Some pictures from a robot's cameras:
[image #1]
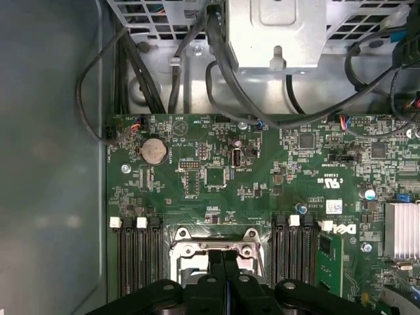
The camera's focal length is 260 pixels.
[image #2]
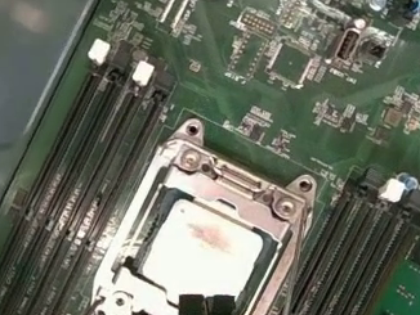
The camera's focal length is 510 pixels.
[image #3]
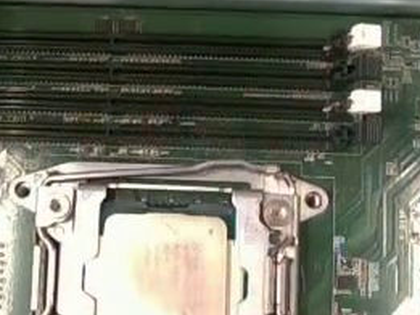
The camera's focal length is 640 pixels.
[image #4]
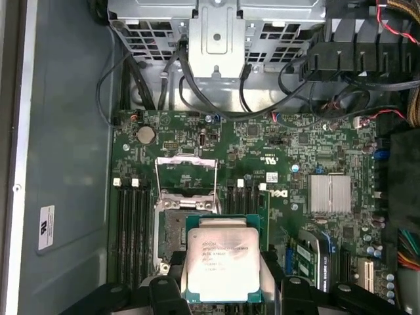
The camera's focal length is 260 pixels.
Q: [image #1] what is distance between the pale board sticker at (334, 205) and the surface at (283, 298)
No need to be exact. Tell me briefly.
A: I'd say 13 centimeters.
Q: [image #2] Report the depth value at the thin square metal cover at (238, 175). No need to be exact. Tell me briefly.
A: I'd say 22 centimeters.
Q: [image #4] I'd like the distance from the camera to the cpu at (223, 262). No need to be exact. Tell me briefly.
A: It's roughly 15 centimeters from the lens.
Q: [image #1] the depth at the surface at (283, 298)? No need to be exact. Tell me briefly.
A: 10 centimeters, roughly.
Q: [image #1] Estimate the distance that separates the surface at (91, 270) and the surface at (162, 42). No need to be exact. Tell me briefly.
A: Close to 19 centimeters.
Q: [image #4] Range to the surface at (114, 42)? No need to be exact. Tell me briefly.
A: It's roughly 30 centimeters from the lens.
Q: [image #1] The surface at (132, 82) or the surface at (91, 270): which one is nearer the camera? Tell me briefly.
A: The surface at (91, 270), it seems.
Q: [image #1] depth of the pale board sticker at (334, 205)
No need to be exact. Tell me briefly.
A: 21 centimeters, roughly.
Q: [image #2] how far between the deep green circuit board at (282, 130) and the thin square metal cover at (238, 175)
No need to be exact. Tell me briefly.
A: My estimate is 3 centimeters.
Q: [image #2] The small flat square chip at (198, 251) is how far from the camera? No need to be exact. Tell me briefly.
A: I'd estimate 22 centimeters.
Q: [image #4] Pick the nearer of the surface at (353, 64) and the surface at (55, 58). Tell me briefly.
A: The surface at (55, 58) is the nearer one.
